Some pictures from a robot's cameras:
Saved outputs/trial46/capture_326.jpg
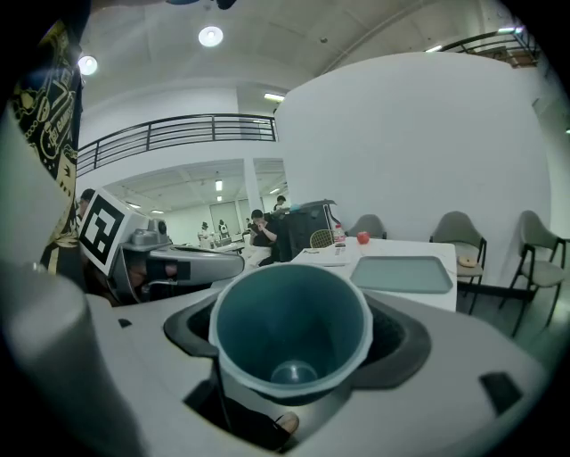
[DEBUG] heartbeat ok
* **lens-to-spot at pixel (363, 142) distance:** 4.6 ft
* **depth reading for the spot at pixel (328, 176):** 6.7 ft
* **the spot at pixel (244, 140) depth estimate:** 9.0 ft
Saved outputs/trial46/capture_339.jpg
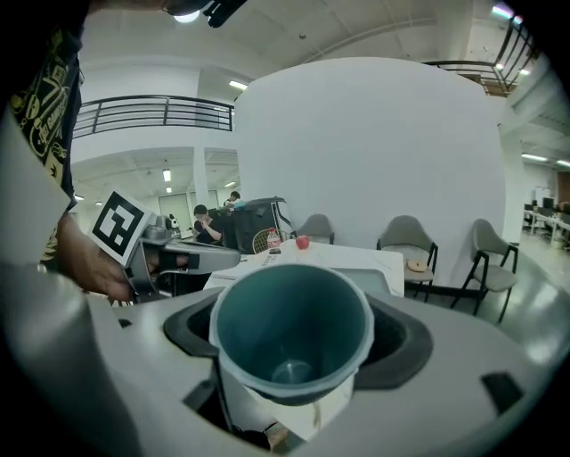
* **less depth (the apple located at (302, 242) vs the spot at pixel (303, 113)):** the apple located at (302, 242)
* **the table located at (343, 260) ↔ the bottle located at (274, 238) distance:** 1.1 ft
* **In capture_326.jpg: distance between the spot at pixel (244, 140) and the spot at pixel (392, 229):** 10.9 ft
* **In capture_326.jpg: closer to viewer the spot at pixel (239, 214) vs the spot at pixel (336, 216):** the spot at pixel (336, 216)
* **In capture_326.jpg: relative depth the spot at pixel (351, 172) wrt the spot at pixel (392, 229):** 1.1 ft
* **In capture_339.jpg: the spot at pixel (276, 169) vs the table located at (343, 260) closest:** the table located at (343, 260)
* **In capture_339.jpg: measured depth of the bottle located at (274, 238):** 2.1 ft
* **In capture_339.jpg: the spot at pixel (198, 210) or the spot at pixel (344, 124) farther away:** the spot at pixel (198, 210)
